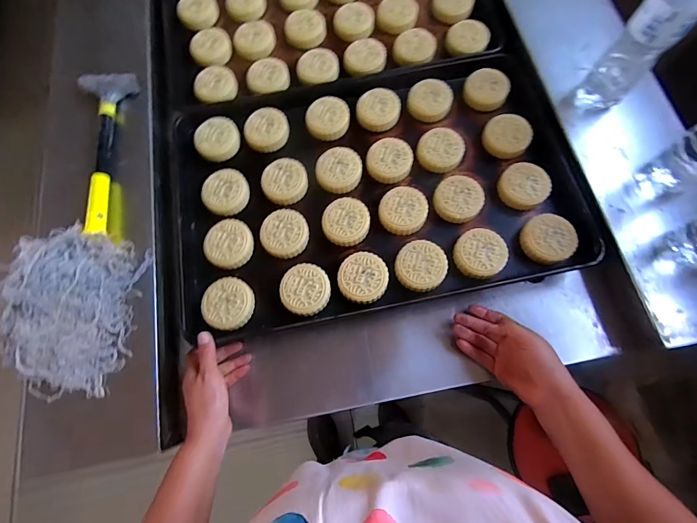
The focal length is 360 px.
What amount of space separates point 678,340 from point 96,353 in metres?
0.761

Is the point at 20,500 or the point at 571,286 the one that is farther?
the point at 20,500

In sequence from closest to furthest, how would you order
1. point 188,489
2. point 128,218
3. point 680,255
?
point 188,489 → point 680,255 → point 128,218

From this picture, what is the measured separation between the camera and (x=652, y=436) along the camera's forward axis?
2.627 ft

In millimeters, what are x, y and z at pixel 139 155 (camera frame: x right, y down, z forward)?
(-357, -182, 609)

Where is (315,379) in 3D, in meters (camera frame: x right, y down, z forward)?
(-0.048, 0.169, 0.509)

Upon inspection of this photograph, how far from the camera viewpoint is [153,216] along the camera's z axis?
54.9 centimetres

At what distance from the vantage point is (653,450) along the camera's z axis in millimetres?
804

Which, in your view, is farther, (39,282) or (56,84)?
(56,84)

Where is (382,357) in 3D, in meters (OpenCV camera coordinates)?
(0.050, 0.141, 0.521)

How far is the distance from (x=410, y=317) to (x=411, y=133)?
0.304 meters

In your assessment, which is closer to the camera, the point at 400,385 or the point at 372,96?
the point at 400,385

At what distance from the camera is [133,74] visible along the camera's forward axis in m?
0.621

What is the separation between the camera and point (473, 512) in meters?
0.244

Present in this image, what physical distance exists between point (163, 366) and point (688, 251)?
723mm

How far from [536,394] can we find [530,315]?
0.133 m

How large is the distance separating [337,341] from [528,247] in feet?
1.012

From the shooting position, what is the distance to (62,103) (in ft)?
1.997

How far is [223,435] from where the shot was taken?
1.341ft

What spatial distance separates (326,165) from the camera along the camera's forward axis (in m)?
0.566

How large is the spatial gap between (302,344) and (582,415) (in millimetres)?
353

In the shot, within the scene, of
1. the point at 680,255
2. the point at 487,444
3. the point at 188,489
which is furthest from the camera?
the point at 487,444

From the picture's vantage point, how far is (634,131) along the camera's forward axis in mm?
616
